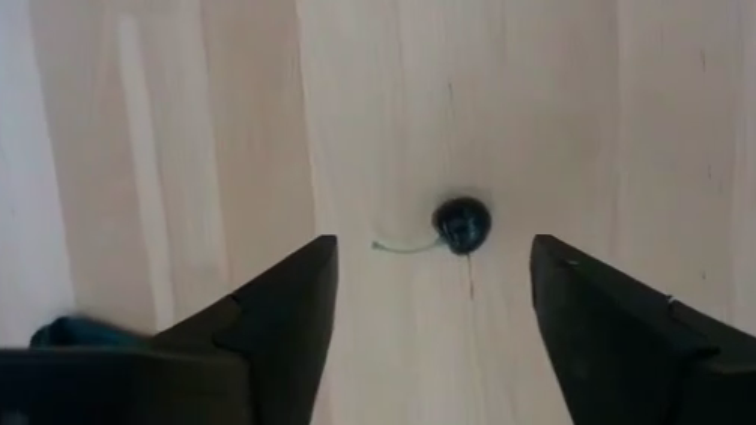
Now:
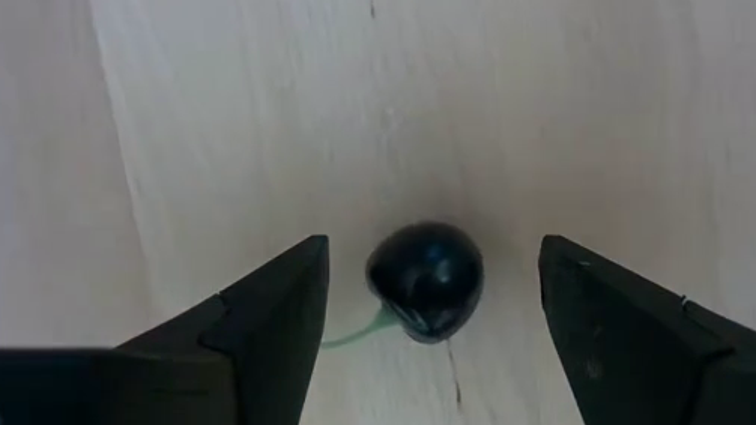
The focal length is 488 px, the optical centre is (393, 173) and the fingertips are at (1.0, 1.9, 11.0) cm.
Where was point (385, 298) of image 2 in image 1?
[441, 232]
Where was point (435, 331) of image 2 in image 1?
[463, 249]
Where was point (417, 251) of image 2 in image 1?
[458, 210]
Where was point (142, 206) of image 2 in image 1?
[317, 172]
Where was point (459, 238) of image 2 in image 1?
[480, 205]
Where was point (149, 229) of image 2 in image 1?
[319, 184]
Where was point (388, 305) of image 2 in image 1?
[442, 235]
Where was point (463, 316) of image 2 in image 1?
[479, 242]
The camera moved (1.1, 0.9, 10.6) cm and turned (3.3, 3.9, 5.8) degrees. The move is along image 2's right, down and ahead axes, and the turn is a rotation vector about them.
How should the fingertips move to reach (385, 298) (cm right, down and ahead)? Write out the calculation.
Match in image 1: (441, 232)
Lens distortion: small
Corrected for the turn = (441, 232) rotated by (-3.3, -3.9, -5.8) degrees = (415, 257)
Shift in y = 257 - 298 = -41 px
Pixels from centre = 257 - 173 = 84 px
Depth = (focal length * move down - pixels from centre * move ahead) / shift = (488 * 0.9 - 84 * 10.6) / (-41) = (439.2 - 890.4) / (-41) = -451.2 / (-41) = 11.0 cm
Right of the camera = (x - centre x) * depth / focal length = (385 - 393) * 11.0 / 488 = -0.2 cm
Down from the camera = (y - centre y) * depth / focal length = (298 - 173) * 11.0 / 488 = 2.8 cm
From the fingertips = (right, down, depth) - fingertips = (-0.2, 2.8, 11.0) - (1.0, 1.9, 11.0) = (-1.2, 0.9, 0.0) cm
Between the fingers? yes
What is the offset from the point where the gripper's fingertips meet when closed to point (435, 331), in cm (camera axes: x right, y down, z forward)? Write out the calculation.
Match in image 1: (463, 249)
Lens distortion: small
Corrected for the turn = (463, 249) rotated by (-3.3, -3.9, -5.8) degrees = (439, 271)
Shift in y = 271 - 331 = -60 px
Pixels from centre = 271 - 173 = 98 px
Depth = (focal length * move down - pixels from centre * move ahead) / shift = (488 * 0.9 - 98 * 10.6) / (-60) = (439.2 - 1038.8) / (-60) = -599.6 / (-60) = 10.0 cm
Right of the camera = (x - centre x) * depth / focal length = (435 - 393) * 10.0 / 488 = 0.9 cm
Down from the camera = (y - centre y) * depth / focal length = (331 - 173) * 10.0 / 488 = 3.2 cm
From the fingertips = (right, down, depth) - fingertips = (0.9, 3.2, 10.0) - (1.0, 1.9, 11.0) = (-0.1, 1.3, -1.0) cm
Between the fingers? yes
